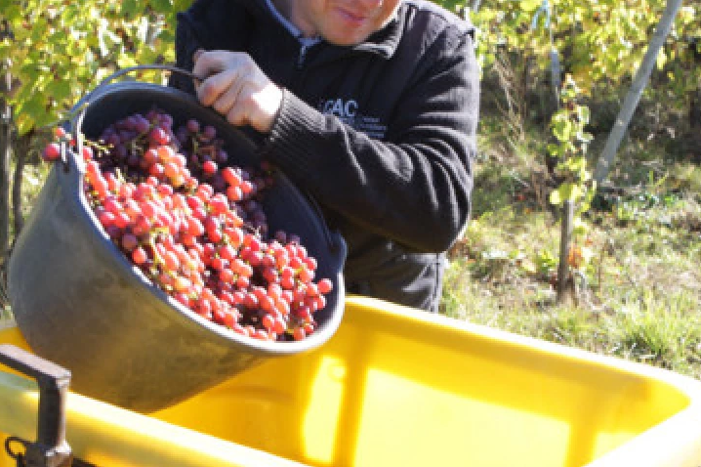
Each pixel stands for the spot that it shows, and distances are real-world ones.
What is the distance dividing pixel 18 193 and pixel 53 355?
8.44 feet

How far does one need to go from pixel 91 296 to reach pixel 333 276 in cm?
37

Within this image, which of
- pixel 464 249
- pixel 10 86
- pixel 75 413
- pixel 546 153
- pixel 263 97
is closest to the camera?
pixel 75 413

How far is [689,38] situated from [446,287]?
460 cm

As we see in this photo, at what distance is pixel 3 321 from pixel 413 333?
576 millimetres

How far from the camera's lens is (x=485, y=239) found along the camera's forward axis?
16.1ft

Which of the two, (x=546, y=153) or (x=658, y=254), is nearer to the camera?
(x=658, y=254)

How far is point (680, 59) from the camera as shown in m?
8.22

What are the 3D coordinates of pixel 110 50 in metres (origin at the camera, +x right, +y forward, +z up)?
(-0.69, 3.41, 0.53)

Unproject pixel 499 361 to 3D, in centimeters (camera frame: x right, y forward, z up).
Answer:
(21, 166, -18)

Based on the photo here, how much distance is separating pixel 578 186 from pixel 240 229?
3.10m

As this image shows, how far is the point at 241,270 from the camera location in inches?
56.4

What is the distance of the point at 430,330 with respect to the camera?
1.71 meters

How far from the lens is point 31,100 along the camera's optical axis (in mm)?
3250

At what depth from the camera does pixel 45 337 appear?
4.56 feet

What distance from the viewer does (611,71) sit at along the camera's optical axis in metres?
6.52

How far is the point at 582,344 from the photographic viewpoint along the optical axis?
12.7ft

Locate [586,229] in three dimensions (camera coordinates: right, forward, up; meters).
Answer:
(0.89, 4.52, 0.02)

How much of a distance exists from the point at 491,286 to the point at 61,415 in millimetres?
3382

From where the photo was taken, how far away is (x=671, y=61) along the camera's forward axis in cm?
838

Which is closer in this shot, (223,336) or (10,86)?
(223,336)

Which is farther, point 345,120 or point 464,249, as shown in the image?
point 464,249

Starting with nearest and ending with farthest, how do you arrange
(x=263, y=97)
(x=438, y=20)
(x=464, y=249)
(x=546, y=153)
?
(x=263, y=97) < (x=438, y=20) < (x=464, y=249) < (x=546, y=153)
